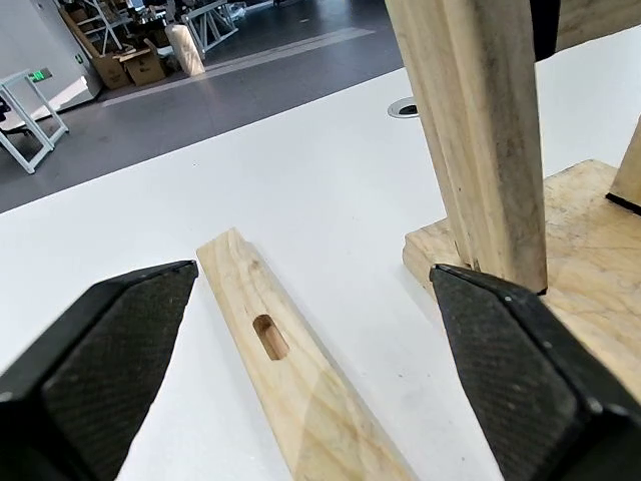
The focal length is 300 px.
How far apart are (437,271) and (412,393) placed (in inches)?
3.15

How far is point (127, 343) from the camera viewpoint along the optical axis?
0.210 feet

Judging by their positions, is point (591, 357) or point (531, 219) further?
point (531, 219)

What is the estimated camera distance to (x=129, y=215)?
0.32 meters

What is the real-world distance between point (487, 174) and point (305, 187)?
197mm

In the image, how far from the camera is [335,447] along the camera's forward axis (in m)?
0.11

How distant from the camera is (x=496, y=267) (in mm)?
132

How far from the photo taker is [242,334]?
0.16 metres

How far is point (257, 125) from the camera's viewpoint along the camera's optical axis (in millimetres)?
416

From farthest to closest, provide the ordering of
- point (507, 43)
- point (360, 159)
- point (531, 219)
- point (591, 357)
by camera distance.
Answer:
point (360, 159) → point (531, 219) → point (507, 43) → point (591, 357)

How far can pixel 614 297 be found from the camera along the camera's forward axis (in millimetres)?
127

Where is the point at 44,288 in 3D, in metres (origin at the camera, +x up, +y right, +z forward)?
(-0.027, -0.239, 0.261)

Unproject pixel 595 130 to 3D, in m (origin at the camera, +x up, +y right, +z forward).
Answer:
(0.104, 0.227, 0.250)

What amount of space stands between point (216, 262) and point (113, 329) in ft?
0.49

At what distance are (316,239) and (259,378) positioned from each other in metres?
0.11

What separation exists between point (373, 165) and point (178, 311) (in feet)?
0.80

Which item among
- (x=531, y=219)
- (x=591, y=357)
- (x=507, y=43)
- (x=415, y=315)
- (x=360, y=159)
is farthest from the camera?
(x=360, y=159)

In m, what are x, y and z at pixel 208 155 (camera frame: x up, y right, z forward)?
(0.126, -0.141, 0.381)

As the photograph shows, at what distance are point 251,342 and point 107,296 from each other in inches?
3.95

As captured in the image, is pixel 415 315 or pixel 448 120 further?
pixel 415 315

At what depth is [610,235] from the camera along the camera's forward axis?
14.9cm

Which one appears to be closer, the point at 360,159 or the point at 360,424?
the point at 360,424

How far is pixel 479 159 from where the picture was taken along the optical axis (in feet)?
0.34
